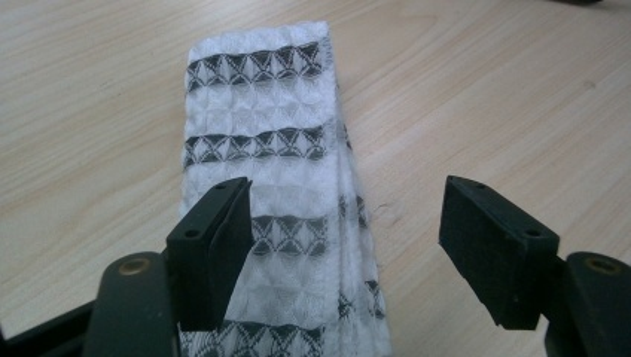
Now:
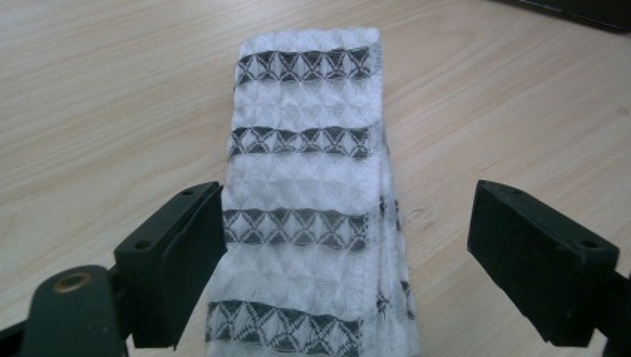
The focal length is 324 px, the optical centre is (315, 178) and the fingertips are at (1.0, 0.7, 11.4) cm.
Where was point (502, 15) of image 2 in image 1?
out of view
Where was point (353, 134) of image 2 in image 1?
[308, 134]
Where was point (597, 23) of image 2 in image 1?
out of view
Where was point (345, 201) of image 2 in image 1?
[302, 204]
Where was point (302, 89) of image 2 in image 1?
[254, 92]
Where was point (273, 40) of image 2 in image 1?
[219, 43]
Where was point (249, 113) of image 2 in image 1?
[200, 121]
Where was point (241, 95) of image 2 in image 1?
[192, 103]
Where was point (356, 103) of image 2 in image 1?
[309, 101]
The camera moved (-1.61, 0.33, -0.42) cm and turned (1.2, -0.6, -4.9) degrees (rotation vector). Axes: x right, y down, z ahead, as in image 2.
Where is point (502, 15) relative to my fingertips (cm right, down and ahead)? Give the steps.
Match in image 1: out of view, so can't triangulate
Estimated depth ≈ 21.1 cm
Right of the camera ≈ 12.3 cm
Down from the camera ≈ -10.8 cm
Offset = (right, down, depth) − fingertips = (12.3, -10.8, 21.1) − (1.0, 0.7, 11.4) = (11.3, -11.5, 9.7) cm
Between the fingers? no
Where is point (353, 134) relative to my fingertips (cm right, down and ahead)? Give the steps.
Match in image 1: (308, 134)
Lens distortion: small
With the camera's turn undone = (308, 134) rotated by (-1.2, 0.6, 4.9) degrees = (315, 141)
Shift in x = 315 − 353 = -38 px
Pixels from centre = 315 − 315 = 0 px
Depth = (focal length × move right − pixels from centre × move ahead) ÷ shift = (324 × (-1.61) − 0 × (-0.42)) ÷ (-38) = (-521.64 − 0) ÷ (-38) = -521.64 ÷ (-38) = 13.7 cm
Right of the camera = (x − centre x) × depth ÷ focal length = (353 − 315) × 13.7 ÷ 324 = 1.6 cm
Down from the camera = (y − centre y) × depth ÷ focal length = (134 − 178) × 13.7 ÷ 324 = -1.9 cm
Offset = (right, down, depth) − fingertips = (1.6, -1.9, 13.7) − (1.0, 0.7, 11.4) = (0.6, -2.6, 2.3) cm
Between the fingers? no
